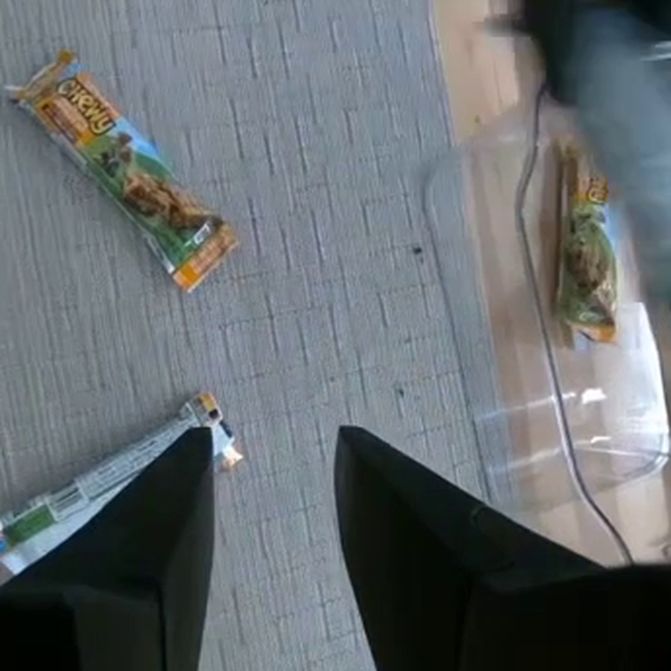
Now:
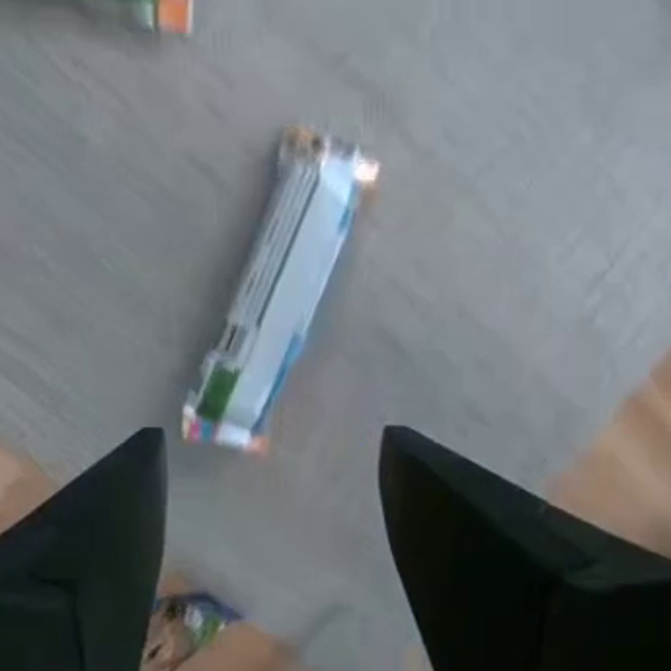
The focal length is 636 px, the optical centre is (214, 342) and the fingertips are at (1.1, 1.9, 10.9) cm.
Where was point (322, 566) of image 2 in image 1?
out of view
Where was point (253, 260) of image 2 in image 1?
[119, 455]
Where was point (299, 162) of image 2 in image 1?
[195, 416]
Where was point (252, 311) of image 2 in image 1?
[93, 488]
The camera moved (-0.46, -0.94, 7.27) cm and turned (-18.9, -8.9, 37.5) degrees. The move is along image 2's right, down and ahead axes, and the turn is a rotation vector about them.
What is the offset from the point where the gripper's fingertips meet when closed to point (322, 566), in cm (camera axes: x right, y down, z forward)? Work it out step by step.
Same point in image 1: out of view, so can't triangulate
Depth by eye ≈ 29.8 cm
Right of the camera = (x - centre x) · depth / focal length = (322 - 214) · 29.8 / 636 = 5.1 cm
Down from the camera = (y - centre y) · depth / focal length = (566 - 342) · 29.8 / 636 = 10.5 cm
Offset = (right, down, depth) - fingertips = (5.1, 10.5, 29.8) - (1.1, 1.9, 10.9) = (4.0, 8.6, 18.9) cm
Between the fingers? no
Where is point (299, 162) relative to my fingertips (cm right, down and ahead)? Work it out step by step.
Same point in image 1: (195, 416)
Lens distortion: small
Without the rotation = (195, 416) rotated by (18.9, 8.9, -37.5) degrees = (271, 182)
Shift in x = 271 - 299 = -28 px
Pixels from centre = 271 - 214 = 57 px
Depth = (focal length · move right - pixels from centre · move ahead) / shift = (636 · (-0.46) - 57 · 7.27) / (-28) = (-292.56 - 414.39) / (-28) = -706.95 / (-28) = 25.2 cm
Right of the camera = (x - centre x) · depth / focal length = (299 - 214) · 25.2 / 636 = 3.4 cm
Down from the camera = (y - centre y) · depth / focal length = (162 - 342) · 25.2 / 636 = -7.1 cm
Offset = (right, down, depth) - fingertips = (3.4, -7.1, 25.2) - (1.1, 1.9, 10.9) = (2.3, -9.0, 14.3) cm
Between the fingers? no
